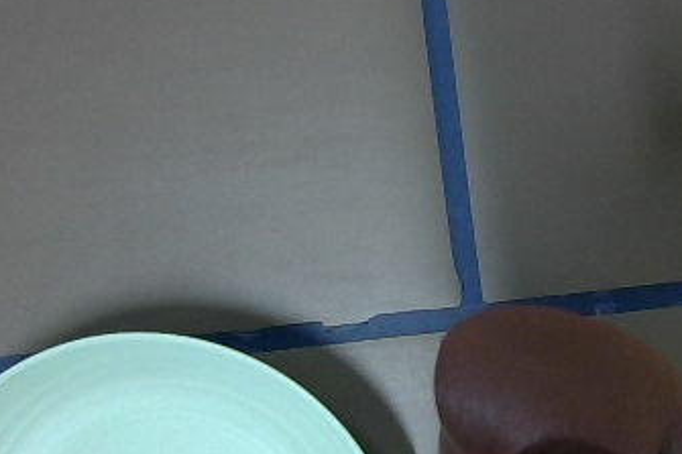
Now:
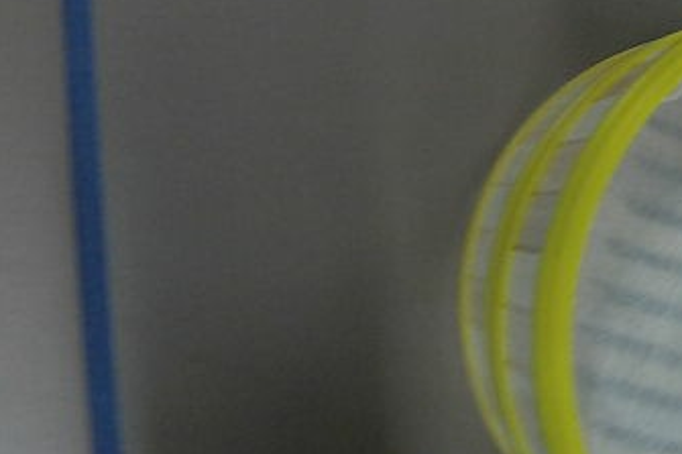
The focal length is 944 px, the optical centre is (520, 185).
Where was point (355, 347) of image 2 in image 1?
[677, 161]
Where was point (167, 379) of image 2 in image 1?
[513, 194]
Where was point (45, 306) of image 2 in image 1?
[407, 132]
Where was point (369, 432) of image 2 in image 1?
out of view
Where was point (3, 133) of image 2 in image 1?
out of view
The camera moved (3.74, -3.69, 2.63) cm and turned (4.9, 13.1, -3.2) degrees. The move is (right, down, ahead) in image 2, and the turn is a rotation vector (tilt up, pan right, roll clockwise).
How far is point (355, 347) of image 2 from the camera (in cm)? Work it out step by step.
In image 1: (677, 161)
Lens distortion: small
With the camera's turn undone = (677, 161) rotated by (-4.9, -13.1, 3.2) degrees = (459, 245)
Disparity in x = 459 - 355 = 104 px
Pixels from centre = 459 - 520 = -61 px
Depth = (focal length * move right - pixels from centre * move ahead) / disparity = (944 * 3.74 - (-61) * 2.63) / 104 = (3530.56 - (-160.43)) / 104 = 3690.99 / 104 = 35.5 cm
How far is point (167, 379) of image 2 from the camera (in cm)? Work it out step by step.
In image 1: (513, 194)
Lens distortion: small
With the camera's turn undone = (513, 194) rotated by (-4.9, -13.1, 3.2) degrees = (290, 270)
Disparity in x = 290 - 167 = 123 px
Pixels from centre = 290 - 520 = -230 px
Depth = (focal length * move right - pixels from centre * move ahead) / disparity = (944 * 3.74 - (-230) * 2.63) / 123 = (3530.56 - (-604.9)) / 123 = 4135.46 / 123 = 33.6 cm
